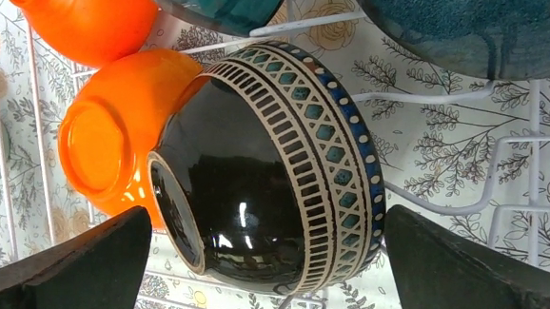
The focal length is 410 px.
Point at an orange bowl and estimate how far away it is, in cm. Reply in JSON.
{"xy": [138, 90], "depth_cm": 22.2}
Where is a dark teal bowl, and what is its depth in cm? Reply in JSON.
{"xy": [516, 7], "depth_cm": 9.3}
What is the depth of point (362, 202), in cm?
14.0
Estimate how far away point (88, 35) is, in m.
0.247
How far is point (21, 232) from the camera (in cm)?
44.2
